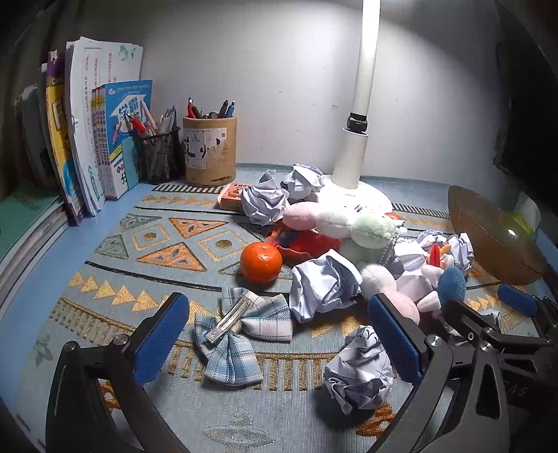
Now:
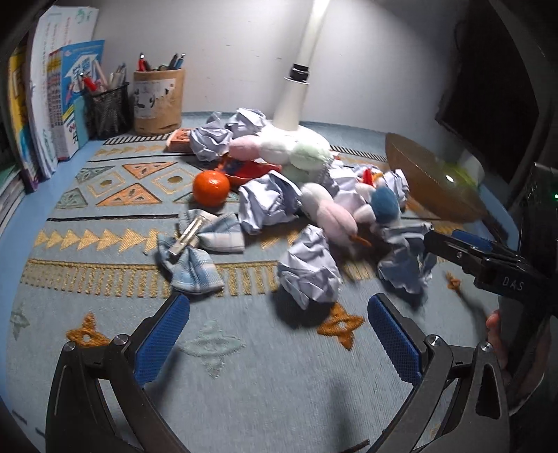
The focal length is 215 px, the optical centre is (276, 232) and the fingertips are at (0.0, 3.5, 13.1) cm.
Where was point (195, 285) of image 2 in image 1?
[231, 377]
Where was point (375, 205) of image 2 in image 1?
[441, 291]
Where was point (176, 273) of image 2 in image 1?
[212, 361]
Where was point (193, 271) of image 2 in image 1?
[230, 361]
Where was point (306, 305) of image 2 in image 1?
[349, 412]
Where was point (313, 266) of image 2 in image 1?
[365, 372]
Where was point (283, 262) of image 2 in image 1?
[332, 367]
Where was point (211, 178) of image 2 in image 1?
[261, 253]
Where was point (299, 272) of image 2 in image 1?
[348, 380]
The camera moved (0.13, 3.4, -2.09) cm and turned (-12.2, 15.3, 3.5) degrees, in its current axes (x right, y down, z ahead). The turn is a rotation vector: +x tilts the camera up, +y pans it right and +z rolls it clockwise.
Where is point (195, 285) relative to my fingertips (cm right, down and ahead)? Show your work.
Match in image 1: (231, 377)
Lens distortion: too large to triangulate
Depth by eye: about 14.1 cm
Right of the camera: about -5.7 cm
Down from the camera: about 3.8 cm
Offset = (right, down, depth) - fingertips = (-5.7, 3.8, 14.1) - (0.0, 3.5, 13.1) = (-5.7, 0.3, 1.0) cm
Between the fingers? no
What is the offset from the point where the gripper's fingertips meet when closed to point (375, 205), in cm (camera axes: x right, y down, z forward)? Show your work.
Match in image 1: (441, 291)
Lens distortion: too large to triangulate
Depth by eye: about 18.6 cm
Right of the camera: about 9.3 cm
Down from the camera: about -2.5 cm
Offset = (right, down, depth) - fingertips = (9.3, -2.5, 18.6) - (0.0, 3.5, 13.1) = (9.3, -6.0, 5.5) cm
Between the fingers? no
